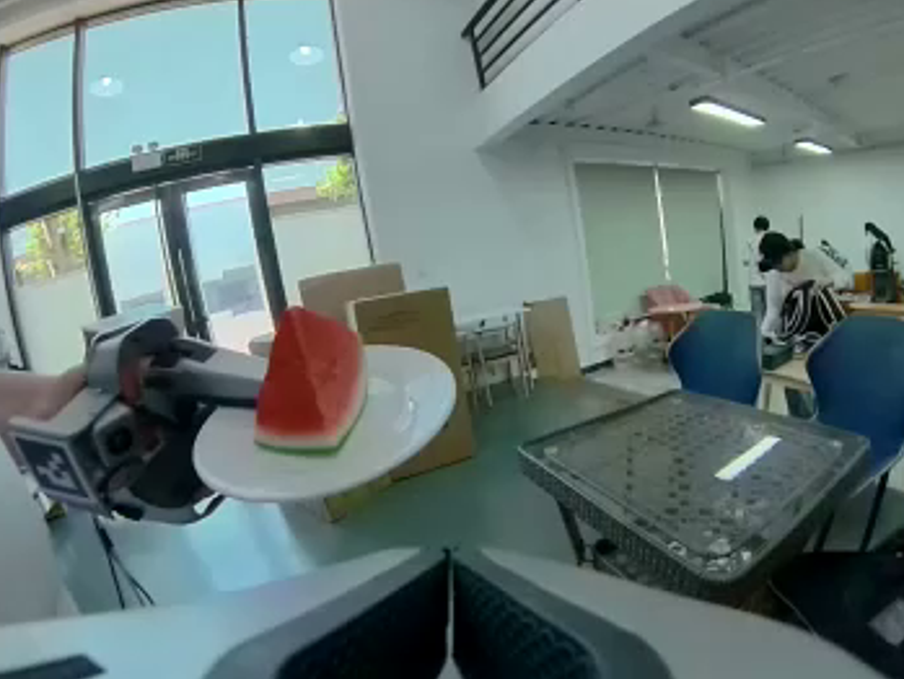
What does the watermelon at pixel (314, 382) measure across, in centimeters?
I'd say 5.1 centimeters.
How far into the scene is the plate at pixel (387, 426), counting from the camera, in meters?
I'd say 0.194 meters.
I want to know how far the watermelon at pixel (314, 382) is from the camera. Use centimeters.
Depth: 18.6 centimeters.
